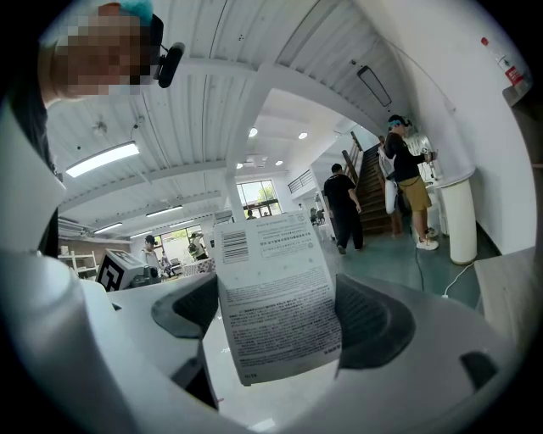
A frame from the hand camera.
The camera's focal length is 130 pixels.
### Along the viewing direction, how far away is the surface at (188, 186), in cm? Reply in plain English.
The surface at (188, 186) has a depth from the camera of 320.2 cm.

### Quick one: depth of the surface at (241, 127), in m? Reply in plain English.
The surface at (241, 127) appears at a camera distance of 1.709 m.

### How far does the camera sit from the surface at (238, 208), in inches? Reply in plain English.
Seen from the camera, the surface at (238, 208) lies at a depth of 119.4 in.

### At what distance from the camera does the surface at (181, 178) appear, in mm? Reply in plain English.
The camera is separated from the surface at (181, 178) by 2734 mm.

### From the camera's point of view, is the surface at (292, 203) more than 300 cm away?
Yes

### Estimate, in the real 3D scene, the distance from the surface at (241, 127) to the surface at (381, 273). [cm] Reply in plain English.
The estimated distance from the surface at (381, 273) to the surface at (241, 127) is 265.0 cm.

